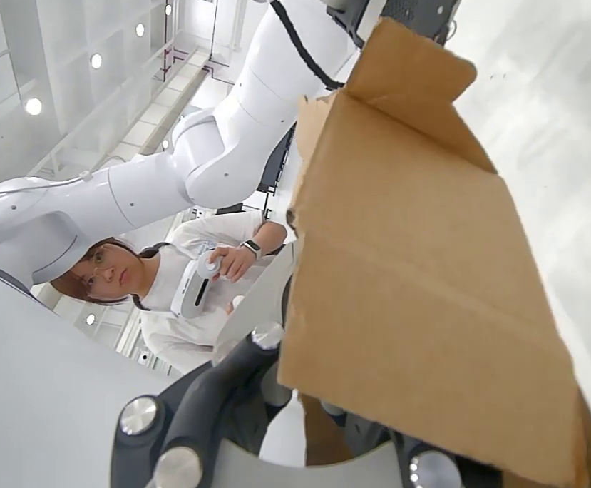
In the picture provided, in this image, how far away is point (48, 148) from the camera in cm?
447.2

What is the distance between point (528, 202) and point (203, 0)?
7127 millimetres

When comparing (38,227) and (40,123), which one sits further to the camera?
(40,123)

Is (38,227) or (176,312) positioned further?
(176,312)

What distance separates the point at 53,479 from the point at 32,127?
5.245 metres

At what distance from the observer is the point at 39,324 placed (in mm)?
352

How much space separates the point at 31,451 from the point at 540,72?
55.3cm

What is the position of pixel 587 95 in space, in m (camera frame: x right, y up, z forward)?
(0.213, 0.110, 0.221)

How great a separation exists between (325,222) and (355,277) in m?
0.013

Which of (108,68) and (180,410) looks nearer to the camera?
(180,410)

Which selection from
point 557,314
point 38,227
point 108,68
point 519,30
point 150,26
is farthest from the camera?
point 150,26

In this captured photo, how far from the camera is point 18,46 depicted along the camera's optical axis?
381.5 cm

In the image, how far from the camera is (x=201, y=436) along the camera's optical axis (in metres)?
0.064

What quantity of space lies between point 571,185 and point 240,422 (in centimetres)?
27.4

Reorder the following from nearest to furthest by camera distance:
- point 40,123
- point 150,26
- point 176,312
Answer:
point 176,312, point 40,123, point 150,26

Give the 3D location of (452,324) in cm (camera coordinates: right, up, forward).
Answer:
(2.8, -1.5, 6.0)

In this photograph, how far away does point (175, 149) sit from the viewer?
44.3 centimetres

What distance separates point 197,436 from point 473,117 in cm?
40.5

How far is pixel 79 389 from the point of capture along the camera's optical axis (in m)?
0.335

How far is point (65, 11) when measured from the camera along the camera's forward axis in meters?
4.058

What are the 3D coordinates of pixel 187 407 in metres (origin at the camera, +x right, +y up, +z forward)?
(-0.023, -0.033, 0.070)

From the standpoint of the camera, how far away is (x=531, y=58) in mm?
283

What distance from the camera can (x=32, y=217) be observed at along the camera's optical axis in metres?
0.437
